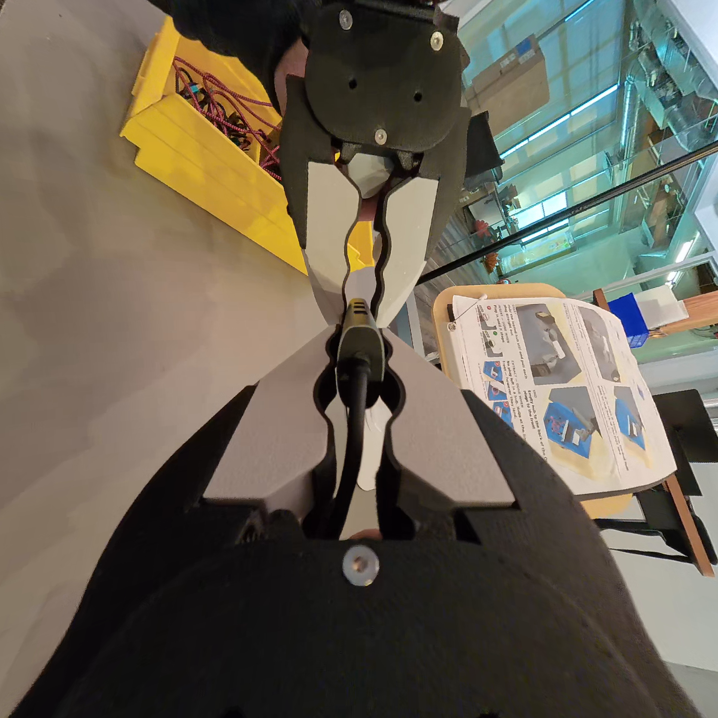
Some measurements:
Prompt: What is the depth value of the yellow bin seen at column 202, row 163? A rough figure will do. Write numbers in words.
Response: two hundred ninety-seven millimetres

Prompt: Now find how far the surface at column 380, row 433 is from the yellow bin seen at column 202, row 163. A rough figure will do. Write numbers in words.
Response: four hundred thirty millimetres

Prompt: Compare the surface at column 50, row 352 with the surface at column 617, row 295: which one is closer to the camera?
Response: the surface at column 50, row 352

